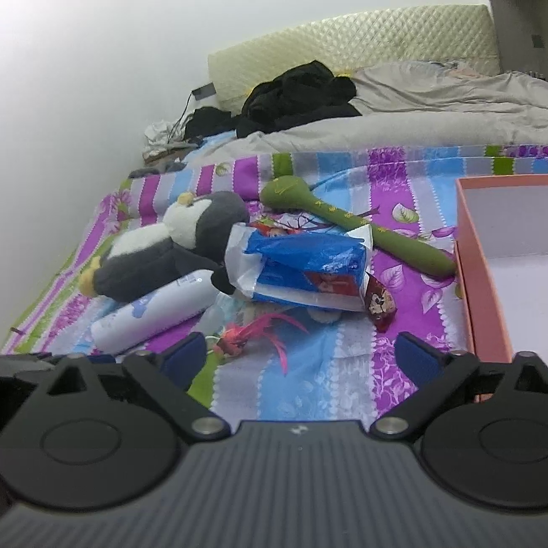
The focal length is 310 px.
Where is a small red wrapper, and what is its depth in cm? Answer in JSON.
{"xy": [380, 304], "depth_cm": 33.3}
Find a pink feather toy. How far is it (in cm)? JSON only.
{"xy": [253, 332], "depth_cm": 33.7}
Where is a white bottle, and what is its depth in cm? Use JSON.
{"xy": [156, 312], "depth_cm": 39.9}
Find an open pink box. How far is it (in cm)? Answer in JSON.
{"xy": [485, 295], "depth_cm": 19.6}
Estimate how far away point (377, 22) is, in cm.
138.8
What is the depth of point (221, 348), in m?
0.34
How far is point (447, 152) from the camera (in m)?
0.56
